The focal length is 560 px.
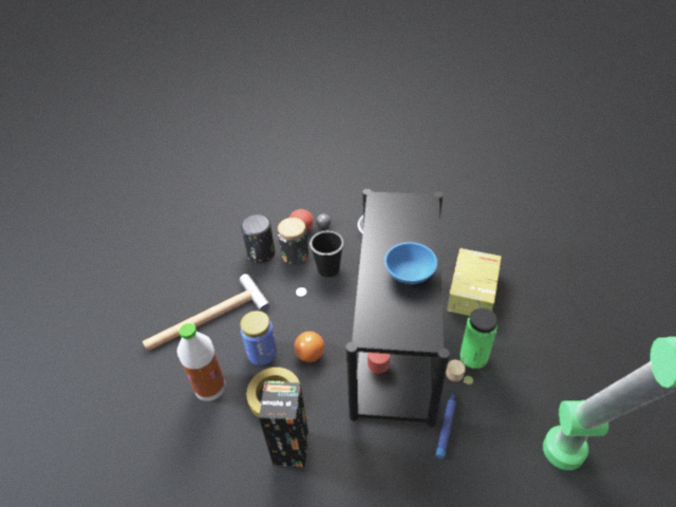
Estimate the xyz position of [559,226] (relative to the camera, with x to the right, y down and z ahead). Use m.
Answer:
(0.596, -0.072, 1.502)

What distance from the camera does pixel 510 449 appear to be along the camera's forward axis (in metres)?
1.089

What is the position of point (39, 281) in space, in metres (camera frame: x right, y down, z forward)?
(-0.768, 0.072, 1.436)

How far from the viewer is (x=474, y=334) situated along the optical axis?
1127 millimetres

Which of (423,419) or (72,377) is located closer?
(423,419)

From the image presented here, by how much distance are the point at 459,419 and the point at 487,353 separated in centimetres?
15.0

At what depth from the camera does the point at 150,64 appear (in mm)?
2198

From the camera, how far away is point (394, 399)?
1.154 meters

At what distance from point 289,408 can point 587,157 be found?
1255 millimetres

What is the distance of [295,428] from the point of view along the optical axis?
37.83 inches

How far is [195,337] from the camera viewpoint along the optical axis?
106.6 centimetres

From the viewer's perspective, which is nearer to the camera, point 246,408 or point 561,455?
point 561,455

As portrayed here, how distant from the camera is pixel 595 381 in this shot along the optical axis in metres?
1.182

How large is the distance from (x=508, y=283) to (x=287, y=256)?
0.554 meters

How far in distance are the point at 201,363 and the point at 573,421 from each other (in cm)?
68.5

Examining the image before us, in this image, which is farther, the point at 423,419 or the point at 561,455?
the point at 423,419

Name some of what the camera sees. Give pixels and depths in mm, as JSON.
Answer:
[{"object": "bottle", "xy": [201, 363], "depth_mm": 1086}, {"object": "cylinder", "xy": [455, 370], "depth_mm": 1183}, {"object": "hammer", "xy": [214, 312], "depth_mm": 1318}, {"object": "bowl", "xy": [410, 262], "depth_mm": 1083}]

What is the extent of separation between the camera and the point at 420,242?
1.124m
